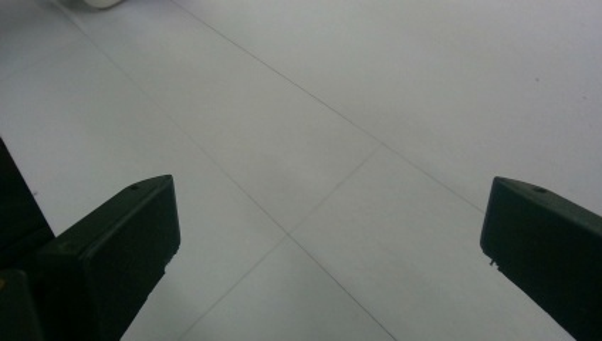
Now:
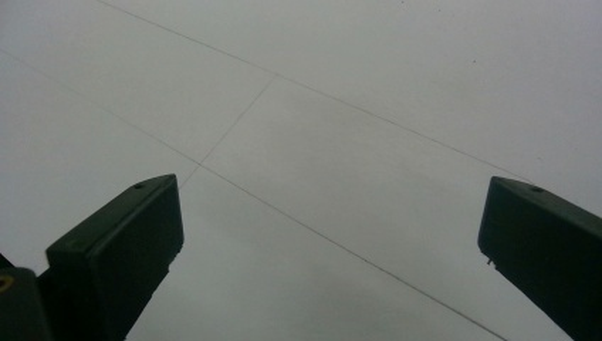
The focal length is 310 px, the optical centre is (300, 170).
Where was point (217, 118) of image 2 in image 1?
[313, 182]
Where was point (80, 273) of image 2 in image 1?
on the gripper
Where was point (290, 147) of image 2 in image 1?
[389, 235]
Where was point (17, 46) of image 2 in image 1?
[132, 63]
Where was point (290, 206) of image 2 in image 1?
[381, 310]
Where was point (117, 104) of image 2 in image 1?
[212, 143]
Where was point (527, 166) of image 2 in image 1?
out of view
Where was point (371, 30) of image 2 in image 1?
[495, 109]
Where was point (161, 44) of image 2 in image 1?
[264, 85]
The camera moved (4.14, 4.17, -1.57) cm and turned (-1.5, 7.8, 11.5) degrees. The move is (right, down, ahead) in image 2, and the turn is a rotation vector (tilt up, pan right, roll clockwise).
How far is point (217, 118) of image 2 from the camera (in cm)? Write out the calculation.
Same point in image 1: (313, 182)
Lens distortion: small
Without the rotation = (313, 182) rotated by (1.5, -7.8, -11.5) degrees = (272, 175)
Parallax in y = 175 − 118 = 57 px
Pixels from centre = 175 − 170 = 5 px
Depth = (focal length × move down − pixels from centre × move ahead) / parallax = (310 × 4.17 − 5 × (-1.57)) / 57 = (1292.7 − (-7.85)) / 57 = 1300.55 / 57 = 22.8 cm
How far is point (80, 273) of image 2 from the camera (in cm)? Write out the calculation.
Same point in image 1: it moves with the camera, so can't triangulate
Depth ≈ 5.9 cm
